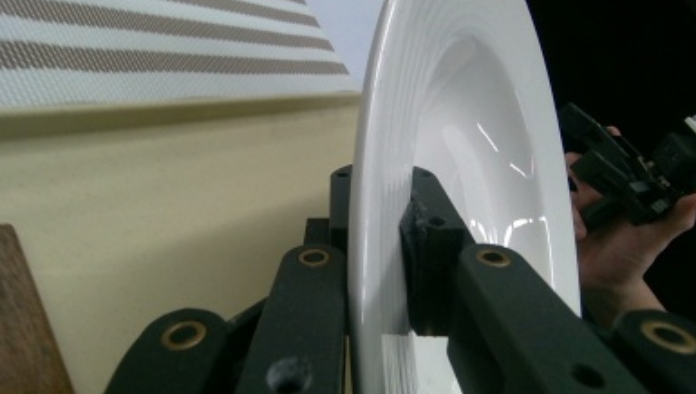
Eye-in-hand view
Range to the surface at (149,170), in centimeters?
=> 14.4 centimeters
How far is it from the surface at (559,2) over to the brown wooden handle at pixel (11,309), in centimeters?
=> 123.1 centimeters
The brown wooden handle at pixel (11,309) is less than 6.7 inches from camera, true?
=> yes
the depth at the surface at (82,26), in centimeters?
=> 15.5 centimeters
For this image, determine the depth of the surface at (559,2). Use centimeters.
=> 101.1 centimeters
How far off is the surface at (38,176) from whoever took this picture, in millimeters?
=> 117 millimeters
